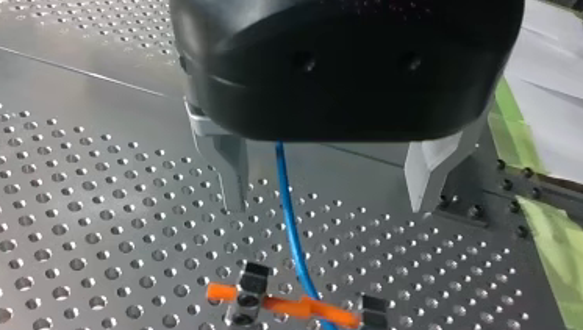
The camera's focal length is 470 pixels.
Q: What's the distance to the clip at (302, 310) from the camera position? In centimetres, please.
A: 9.9
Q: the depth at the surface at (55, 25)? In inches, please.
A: 17.5
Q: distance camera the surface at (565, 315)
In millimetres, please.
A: 341
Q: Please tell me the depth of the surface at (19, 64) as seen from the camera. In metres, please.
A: 0.389
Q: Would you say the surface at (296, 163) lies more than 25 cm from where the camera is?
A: Yes.
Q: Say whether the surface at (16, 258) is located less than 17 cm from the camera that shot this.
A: No.
